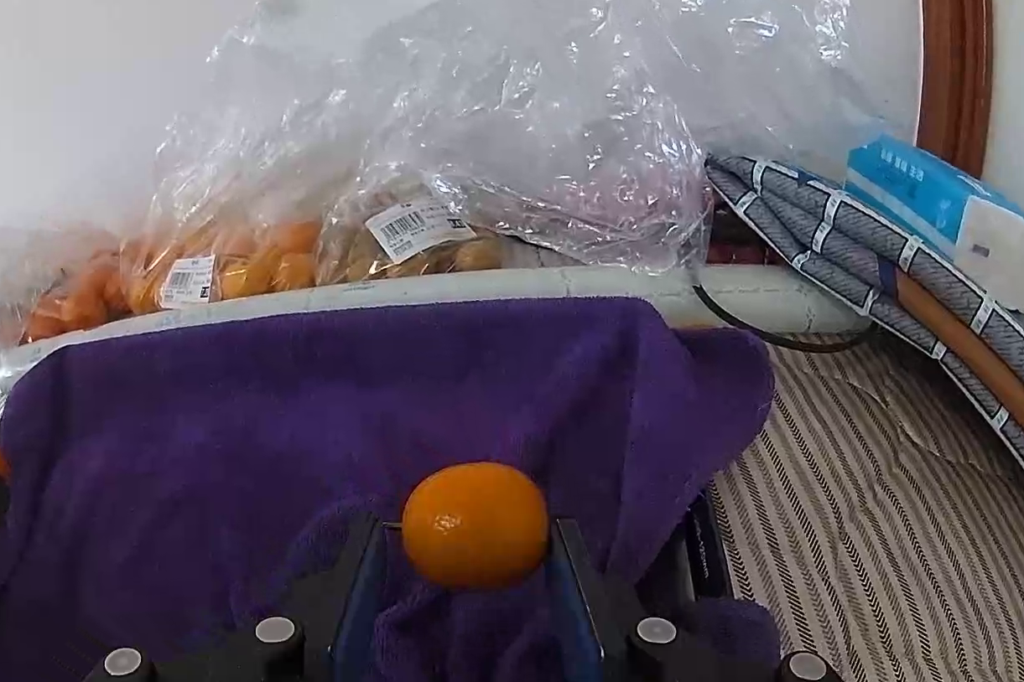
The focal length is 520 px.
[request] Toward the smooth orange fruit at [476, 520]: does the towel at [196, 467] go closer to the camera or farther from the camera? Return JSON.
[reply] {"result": "closer"}
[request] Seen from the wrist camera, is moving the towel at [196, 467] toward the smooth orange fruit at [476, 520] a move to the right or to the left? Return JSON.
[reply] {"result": "right"}
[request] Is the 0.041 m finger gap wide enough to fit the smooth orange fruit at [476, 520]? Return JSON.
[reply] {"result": true}
